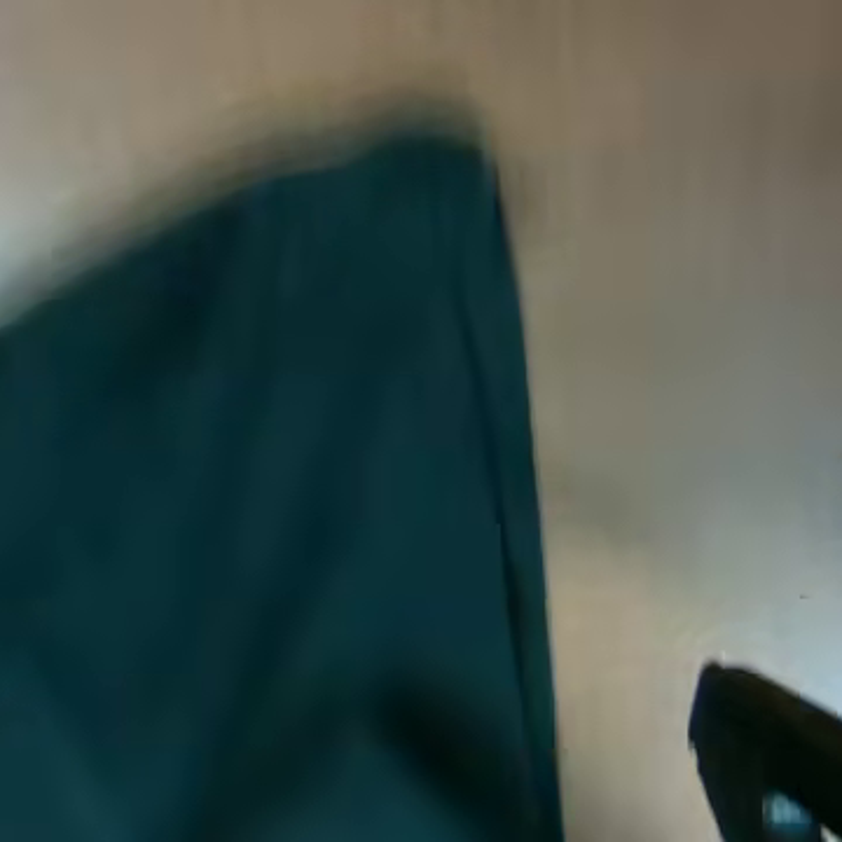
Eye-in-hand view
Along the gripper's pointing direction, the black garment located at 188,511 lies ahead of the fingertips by 102mm.
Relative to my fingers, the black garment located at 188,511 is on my left.
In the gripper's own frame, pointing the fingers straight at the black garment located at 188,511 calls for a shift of 42mm to the left and 36mm down.
